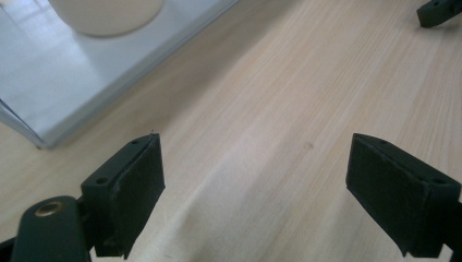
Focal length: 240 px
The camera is 13.2 centimeters above the table.
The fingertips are 3.2 centimeters off the table.
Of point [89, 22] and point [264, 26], point [264, 26] is lower.
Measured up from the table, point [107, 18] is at 2.9 centimeters.
